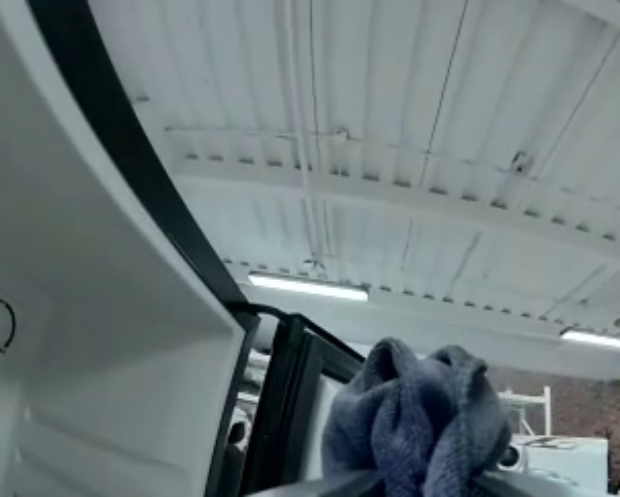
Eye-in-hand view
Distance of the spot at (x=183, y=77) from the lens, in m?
2.059
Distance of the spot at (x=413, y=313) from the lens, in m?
3.344
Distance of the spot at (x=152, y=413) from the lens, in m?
0.211
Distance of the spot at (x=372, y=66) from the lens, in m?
1.653
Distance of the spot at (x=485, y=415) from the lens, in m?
0.085
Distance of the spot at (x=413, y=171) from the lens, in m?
2.120
